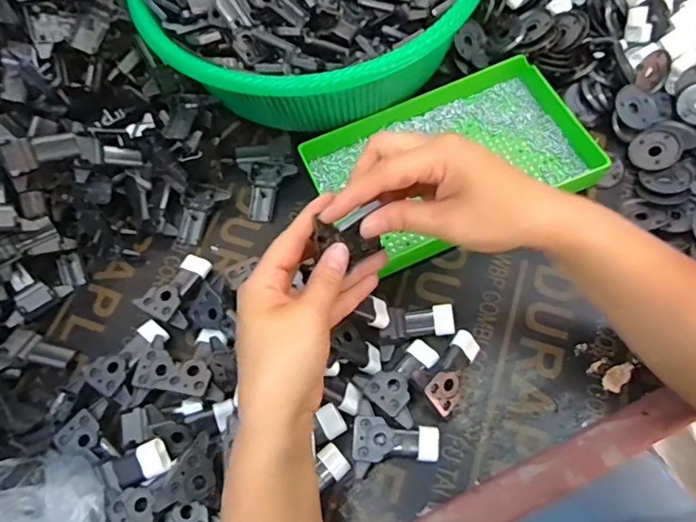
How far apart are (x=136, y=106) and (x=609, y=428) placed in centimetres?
51.5

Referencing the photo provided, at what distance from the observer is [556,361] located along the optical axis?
16.13 inches

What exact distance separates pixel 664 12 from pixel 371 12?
0.29 meters

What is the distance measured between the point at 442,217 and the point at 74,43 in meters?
0.36

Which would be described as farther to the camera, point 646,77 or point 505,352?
point 646,77

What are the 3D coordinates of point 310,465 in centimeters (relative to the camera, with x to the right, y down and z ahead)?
(-2.3, 12.5, 30.4)

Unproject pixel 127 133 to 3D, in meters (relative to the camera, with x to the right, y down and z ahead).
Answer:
(-0.205, -0.118, 0.478)

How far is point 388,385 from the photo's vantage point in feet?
1.31

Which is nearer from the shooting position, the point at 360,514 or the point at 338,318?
the point at 338,318

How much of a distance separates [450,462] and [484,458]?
0.089 ft

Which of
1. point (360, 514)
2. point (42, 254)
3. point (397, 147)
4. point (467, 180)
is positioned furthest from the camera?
point (42, 254)

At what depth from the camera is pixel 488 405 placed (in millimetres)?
402

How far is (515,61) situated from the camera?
497 mm

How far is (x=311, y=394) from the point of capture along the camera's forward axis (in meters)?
0.29

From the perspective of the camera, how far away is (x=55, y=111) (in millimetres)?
474

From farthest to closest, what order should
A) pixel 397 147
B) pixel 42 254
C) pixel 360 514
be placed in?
pixel 42 254
pixel 360 514
pixel 397 147

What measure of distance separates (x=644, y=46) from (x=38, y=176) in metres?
0.59

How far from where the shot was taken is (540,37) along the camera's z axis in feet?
1.64

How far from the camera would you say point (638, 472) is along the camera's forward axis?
0.51 meters

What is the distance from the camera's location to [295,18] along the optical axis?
18.11 inches

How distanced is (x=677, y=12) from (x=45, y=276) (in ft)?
2.16

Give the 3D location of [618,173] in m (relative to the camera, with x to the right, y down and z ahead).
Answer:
(0.258, -0.083, 0.471)

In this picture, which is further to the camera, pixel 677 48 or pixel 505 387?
pixel 677 48
